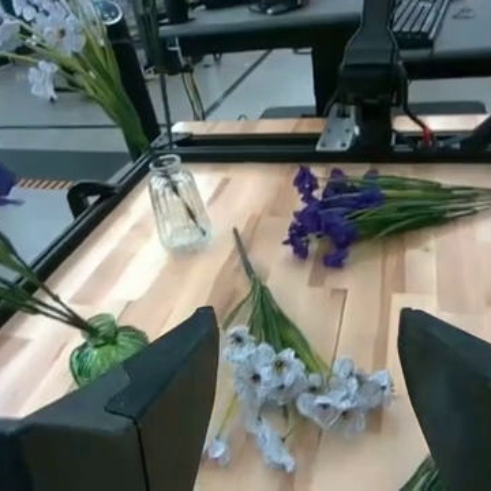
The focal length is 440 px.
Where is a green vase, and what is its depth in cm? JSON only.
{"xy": [116, 341], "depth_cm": 35.2}
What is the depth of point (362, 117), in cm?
64.5
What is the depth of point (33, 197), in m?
2.720
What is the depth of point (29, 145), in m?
3.403
